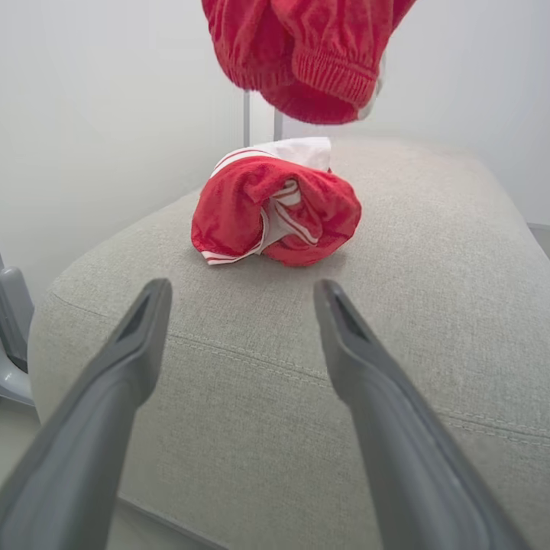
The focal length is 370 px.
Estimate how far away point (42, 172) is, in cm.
63.8
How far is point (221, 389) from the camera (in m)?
0.288
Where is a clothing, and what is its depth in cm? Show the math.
Position in the image: (279, 208)
Edges: (198, 201), (357, 201)
Size in the image = 357 - 198 = 159 px
True size ≈ 14.2 cm
Distance from the camera = focal length × true size / size in the image = 370 × 14.2 / 159 = 33.0 cm
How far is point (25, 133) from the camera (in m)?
0.592
